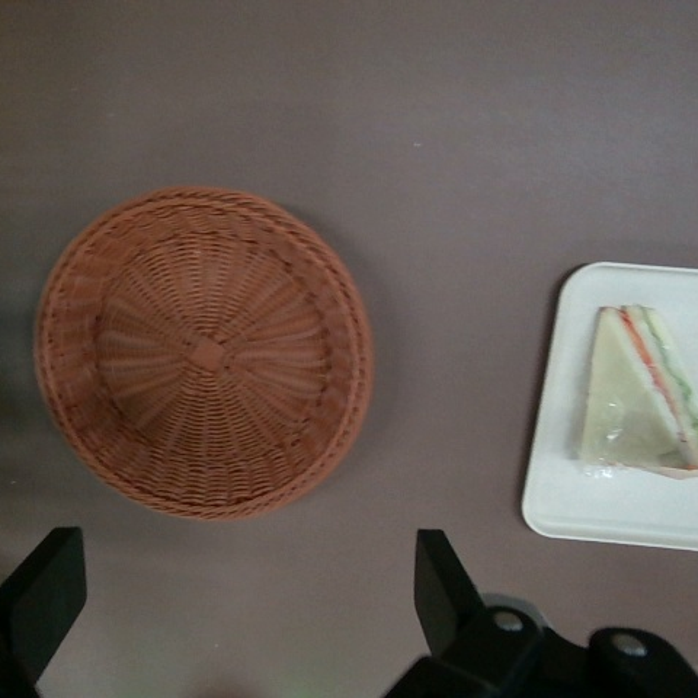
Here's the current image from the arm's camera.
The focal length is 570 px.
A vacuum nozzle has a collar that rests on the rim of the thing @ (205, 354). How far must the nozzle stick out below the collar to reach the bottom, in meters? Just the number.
0.05

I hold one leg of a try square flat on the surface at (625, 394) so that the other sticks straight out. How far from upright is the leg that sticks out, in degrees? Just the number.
1

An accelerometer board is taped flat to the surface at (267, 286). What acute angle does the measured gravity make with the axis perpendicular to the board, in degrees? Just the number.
4

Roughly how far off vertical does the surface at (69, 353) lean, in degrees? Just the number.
27

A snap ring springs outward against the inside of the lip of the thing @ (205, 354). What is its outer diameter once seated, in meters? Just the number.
0.27

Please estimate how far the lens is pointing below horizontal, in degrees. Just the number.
77

